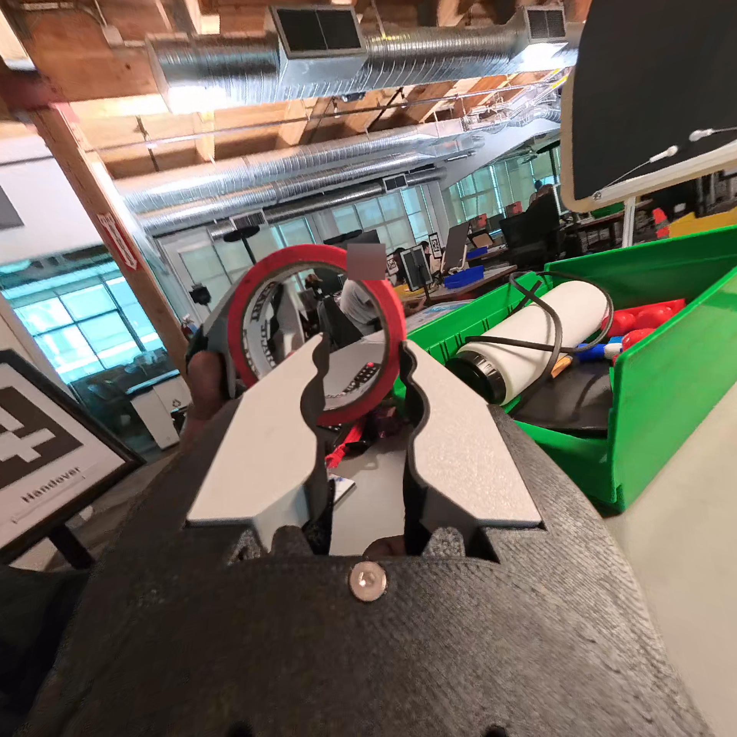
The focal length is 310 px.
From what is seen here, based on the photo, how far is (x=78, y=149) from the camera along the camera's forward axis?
2315 millimetres

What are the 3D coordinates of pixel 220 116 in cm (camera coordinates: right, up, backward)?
(-164.0, 280.1, -343.6)

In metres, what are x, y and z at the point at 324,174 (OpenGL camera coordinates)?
(-0.709, 3.099, -4.948)

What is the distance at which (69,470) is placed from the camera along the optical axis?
1.671 ft

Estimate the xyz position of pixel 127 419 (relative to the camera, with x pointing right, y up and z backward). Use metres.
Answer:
(-3.037, -0.640, -3.893)

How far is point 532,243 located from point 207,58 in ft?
10.946

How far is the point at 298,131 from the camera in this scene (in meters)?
4.165

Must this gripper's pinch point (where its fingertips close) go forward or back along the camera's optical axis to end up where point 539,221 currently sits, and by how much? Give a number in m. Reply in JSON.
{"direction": "forward", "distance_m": 3.183}

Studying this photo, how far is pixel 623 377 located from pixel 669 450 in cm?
10.2

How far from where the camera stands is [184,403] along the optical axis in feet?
11.937

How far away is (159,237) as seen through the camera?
494.6 centimetres

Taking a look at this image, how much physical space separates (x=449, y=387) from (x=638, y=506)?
0.551 feet

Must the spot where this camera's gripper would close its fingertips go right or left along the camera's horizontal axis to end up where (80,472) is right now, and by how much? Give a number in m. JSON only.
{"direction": "left", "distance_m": 0.482}

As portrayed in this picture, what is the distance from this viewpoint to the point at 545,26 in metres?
3.177

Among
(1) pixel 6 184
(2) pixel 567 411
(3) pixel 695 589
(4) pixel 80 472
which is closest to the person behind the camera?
(3) pixel 695 589

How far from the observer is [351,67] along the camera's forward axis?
247.0 cm

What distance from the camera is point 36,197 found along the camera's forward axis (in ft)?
10.174

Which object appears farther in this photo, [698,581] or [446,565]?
[698,581]

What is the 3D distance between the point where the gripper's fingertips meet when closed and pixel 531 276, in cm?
35.3

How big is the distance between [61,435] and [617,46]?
1.075 meters

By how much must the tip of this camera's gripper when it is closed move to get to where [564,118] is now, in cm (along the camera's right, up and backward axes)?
(33.5, 41.1, -37.3)

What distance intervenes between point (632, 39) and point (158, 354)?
4992 millimetres

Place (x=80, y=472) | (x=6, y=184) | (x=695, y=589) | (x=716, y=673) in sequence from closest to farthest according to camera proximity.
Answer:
1. (x=716, y=673)
2. (x=695, y=589)
3. (x=80, y=472)
4. (x=6, y=184)

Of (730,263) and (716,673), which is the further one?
(730,263)

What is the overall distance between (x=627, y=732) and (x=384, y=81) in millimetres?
3875

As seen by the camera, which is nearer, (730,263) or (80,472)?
(730,263)

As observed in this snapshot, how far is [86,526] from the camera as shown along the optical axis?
2.465m
